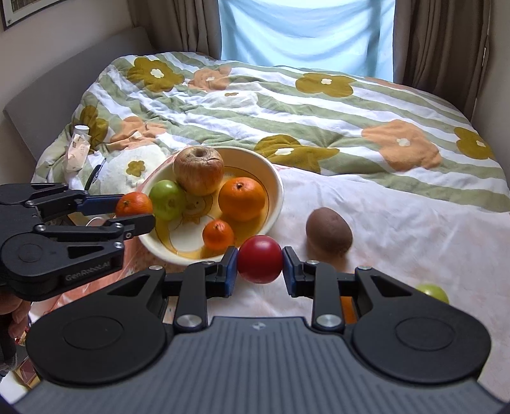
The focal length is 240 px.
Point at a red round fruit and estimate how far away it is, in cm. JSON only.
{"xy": [259, 258], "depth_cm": 13.0}
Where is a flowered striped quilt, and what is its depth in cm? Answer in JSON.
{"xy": [397, 137], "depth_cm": 68.2}
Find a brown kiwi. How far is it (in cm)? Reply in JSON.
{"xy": [328, 233], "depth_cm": 25.1}
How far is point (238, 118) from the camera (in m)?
0.843
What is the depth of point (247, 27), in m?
1.256
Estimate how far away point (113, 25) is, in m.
1.036
